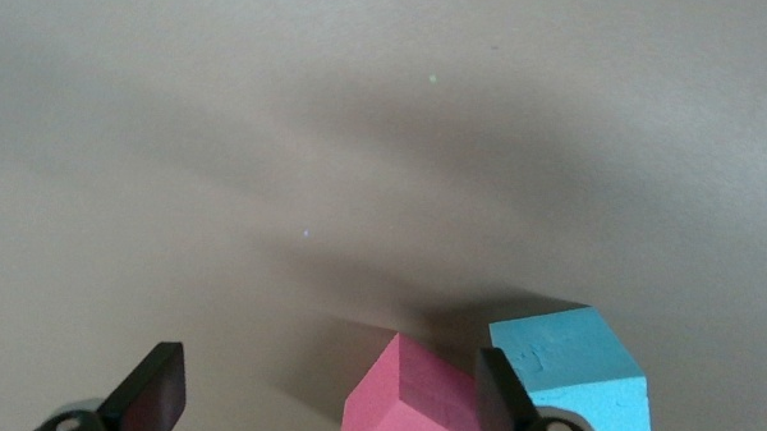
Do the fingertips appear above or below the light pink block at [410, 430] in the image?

above

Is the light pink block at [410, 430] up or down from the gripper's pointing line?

down

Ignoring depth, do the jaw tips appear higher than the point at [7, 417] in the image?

yes

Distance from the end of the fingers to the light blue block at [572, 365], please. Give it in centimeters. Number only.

13.2

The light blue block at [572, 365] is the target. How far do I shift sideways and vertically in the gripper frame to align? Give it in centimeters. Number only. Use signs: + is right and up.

11.0, -2.9

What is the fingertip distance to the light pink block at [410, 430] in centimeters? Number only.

9.7

